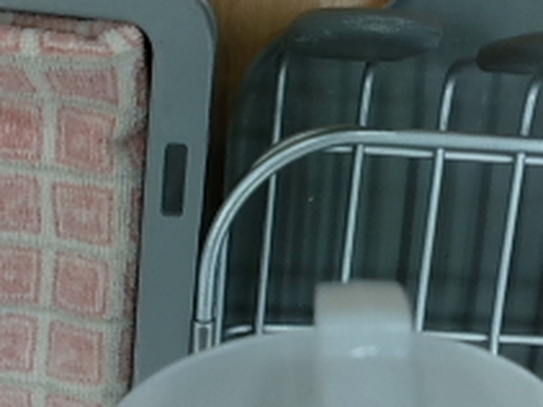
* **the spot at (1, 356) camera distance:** 24.7 cm
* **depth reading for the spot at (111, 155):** 22.4 cm
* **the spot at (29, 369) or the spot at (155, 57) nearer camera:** the spot at (155, 57)
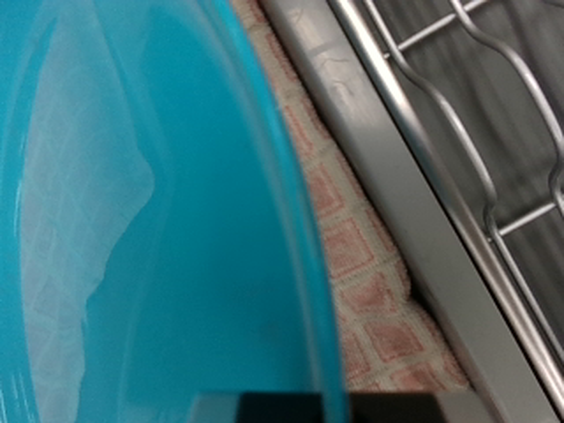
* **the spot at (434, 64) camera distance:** 24.9 cm
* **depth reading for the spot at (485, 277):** 17.0 cm
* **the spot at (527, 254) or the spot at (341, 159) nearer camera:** the spot at (341, 159)
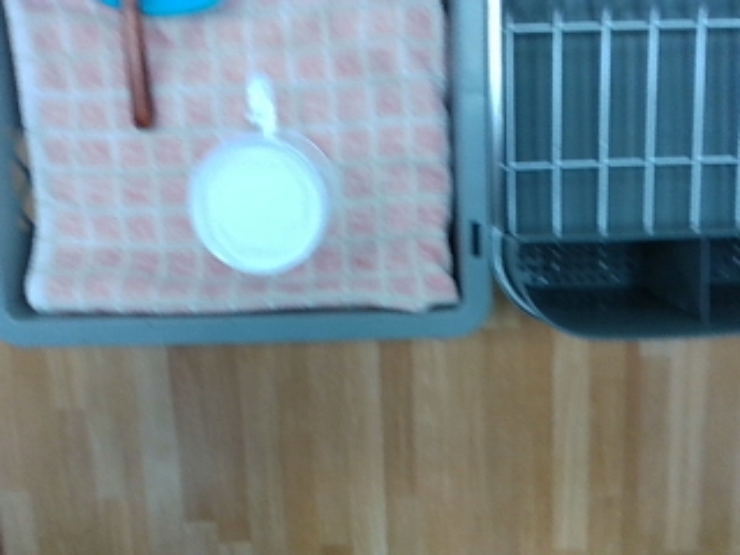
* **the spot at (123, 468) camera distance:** 56.1 cm
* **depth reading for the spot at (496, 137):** 39.3 cm
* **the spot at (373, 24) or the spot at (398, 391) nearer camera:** the spot at (373, 24)
